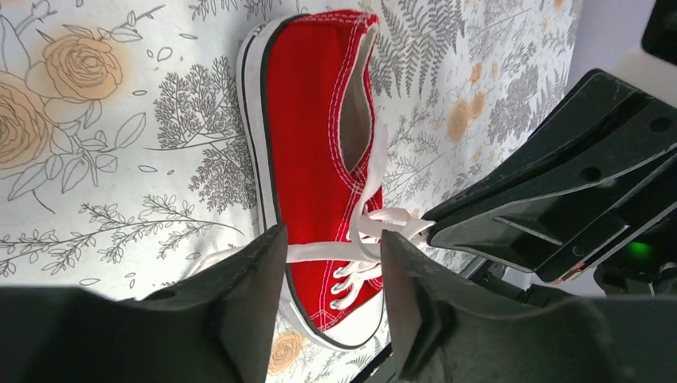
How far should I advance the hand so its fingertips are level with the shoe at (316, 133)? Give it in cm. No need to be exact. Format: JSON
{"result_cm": 5}
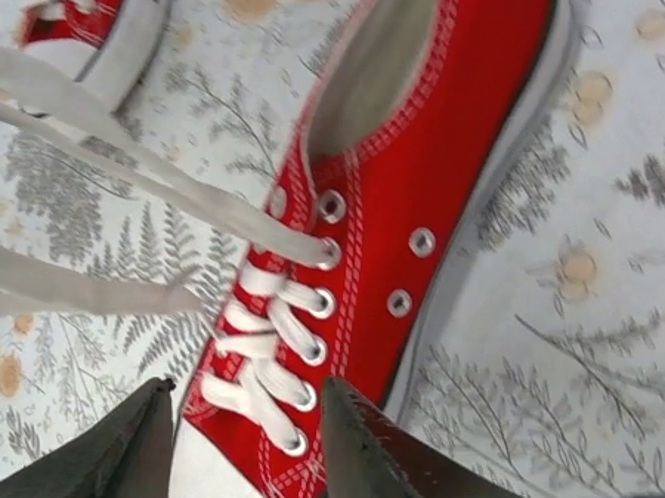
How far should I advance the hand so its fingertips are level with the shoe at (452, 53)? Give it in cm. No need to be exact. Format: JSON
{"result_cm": 9}
